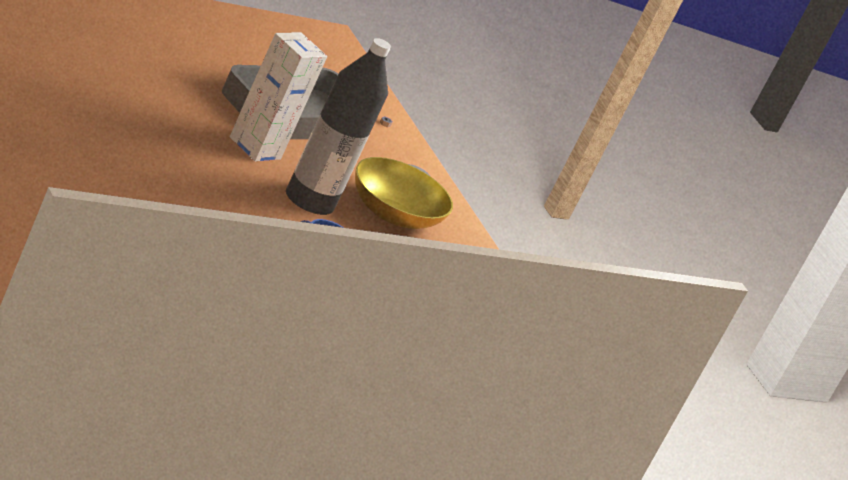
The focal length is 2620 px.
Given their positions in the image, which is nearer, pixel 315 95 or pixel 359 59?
pixel 359 59

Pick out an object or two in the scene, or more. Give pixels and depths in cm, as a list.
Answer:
- bottle (341, 132): 425.6 cm
- box (278, 96): 434.7 cm

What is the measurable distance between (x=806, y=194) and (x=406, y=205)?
2.76 metres

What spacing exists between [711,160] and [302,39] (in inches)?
109.14

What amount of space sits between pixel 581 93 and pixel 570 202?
2.568ft

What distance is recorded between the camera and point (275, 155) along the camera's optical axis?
4.42 meters

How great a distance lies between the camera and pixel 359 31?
264.58 inches

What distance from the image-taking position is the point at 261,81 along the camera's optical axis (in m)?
4.37

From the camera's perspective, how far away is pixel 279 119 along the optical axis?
4369 millimetres

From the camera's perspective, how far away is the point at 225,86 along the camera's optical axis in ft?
14.94

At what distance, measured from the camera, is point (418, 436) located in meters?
3.85

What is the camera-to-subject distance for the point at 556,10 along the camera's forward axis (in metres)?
7.40

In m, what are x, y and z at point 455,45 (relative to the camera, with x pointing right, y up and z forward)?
(0.083, 0.513, 6.899)

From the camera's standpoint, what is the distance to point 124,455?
3.65 meters

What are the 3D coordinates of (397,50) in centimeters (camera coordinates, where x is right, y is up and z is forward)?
(-6.8, 48.7, 671.8)

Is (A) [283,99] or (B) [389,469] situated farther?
(A) [283,99]

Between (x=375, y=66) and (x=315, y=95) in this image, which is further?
(x=315, y=95)

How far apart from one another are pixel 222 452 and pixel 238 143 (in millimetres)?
842
